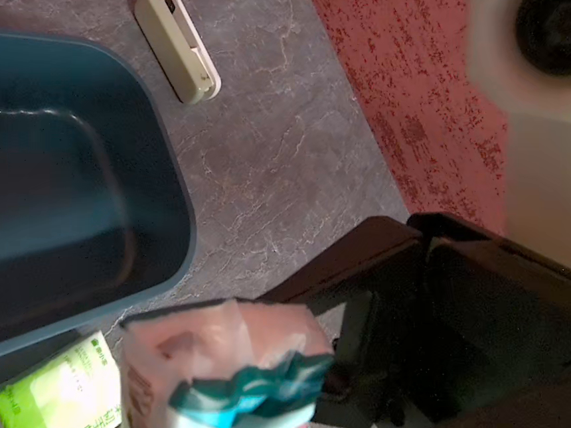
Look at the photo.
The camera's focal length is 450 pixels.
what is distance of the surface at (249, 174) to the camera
46.7 cm
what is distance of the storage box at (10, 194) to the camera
26.0 cm
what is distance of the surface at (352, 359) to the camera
15.4 cm
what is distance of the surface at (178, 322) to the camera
8.5 cm
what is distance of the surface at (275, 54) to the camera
59.0 cm
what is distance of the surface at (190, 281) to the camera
36.1 cm
